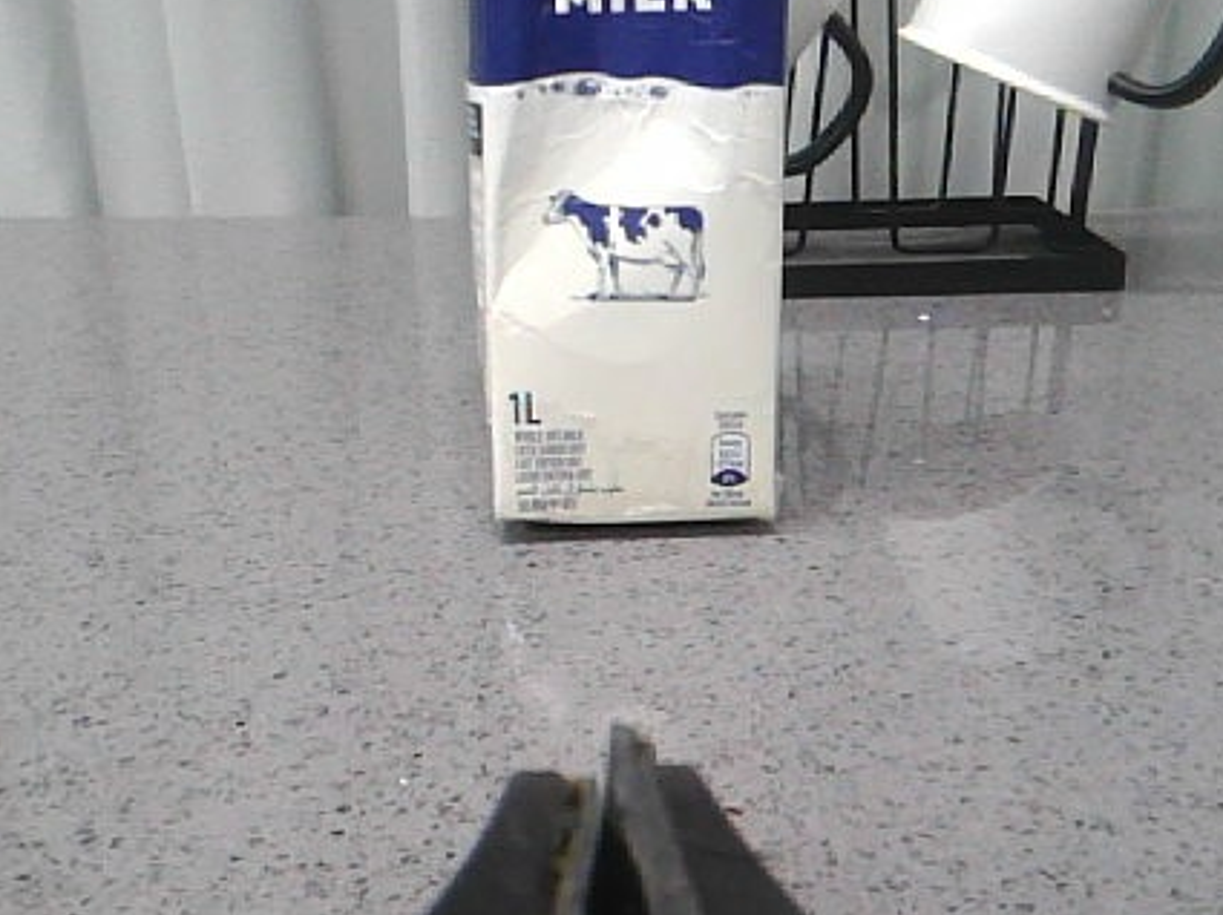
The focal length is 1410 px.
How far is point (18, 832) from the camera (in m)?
0.261
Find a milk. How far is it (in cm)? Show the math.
Location: (625, 58)
Opposite edges: (473, 215), (781, 215)
Size in pixels = 781 - 473 = 308 px
Actual size ≈ 7.3 cm
Depth = focal length × actual size / size in pixels = 1410 × 7.3 / 308 = 33.4 cm
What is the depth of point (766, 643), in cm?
31.9
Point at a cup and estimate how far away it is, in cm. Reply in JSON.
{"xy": [1046, 1], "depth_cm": 51.6}
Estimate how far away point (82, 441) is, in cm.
45.1
